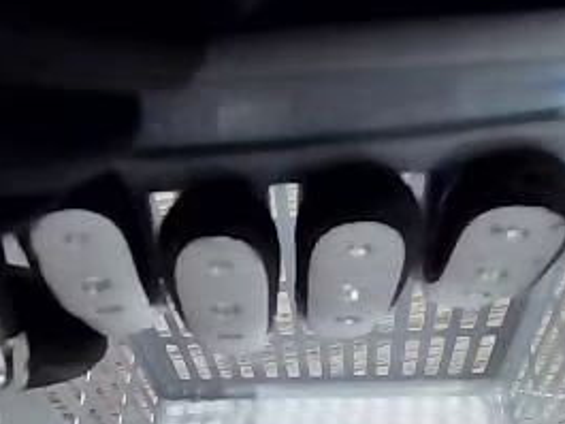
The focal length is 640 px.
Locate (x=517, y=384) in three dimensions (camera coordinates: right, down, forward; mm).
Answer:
(127, 93, 350)

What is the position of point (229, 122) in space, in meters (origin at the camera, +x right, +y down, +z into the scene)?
(-0.006, -0.010, 0.076)

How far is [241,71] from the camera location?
72mm

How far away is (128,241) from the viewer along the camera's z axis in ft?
0.265

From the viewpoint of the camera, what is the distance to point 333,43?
7.2cm

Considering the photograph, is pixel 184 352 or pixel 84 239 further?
pixel 184 352

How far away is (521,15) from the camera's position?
0.239ft

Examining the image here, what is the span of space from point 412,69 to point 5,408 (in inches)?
8.66

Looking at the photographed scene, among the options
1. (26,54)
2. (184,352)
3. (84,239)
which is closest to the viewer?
(26,54)

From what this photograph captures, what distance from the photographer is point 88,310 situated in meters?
0.088

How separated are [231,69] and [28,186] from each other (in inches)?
0.96

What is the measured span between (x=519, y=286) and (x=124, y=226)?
2.09 inches

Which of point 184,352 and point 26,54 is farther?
point 184,352

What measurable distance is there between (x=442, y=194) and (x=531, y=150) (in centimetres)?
1.1

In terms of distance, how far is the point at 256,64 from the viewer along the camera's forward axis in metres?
0.072

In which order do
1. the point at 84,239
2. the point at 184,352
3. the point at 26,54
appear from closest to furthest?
the point at 26,54
the point at 84,239
the point at 184,352

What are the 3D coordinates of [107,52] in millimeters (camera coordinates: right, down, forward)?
(-15, -14, 60)

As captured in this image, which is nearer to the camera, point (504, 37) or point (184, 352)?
point (504, 37)

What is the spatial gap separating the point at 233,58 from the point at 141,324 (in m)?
0.040

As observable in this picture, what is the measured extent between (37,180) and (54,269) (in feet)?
0.072

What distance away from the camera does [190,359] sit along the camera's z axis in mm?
379

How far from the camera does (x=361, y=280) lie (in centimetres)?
8.6

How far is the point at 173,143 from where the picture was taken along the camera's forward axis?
78 mm
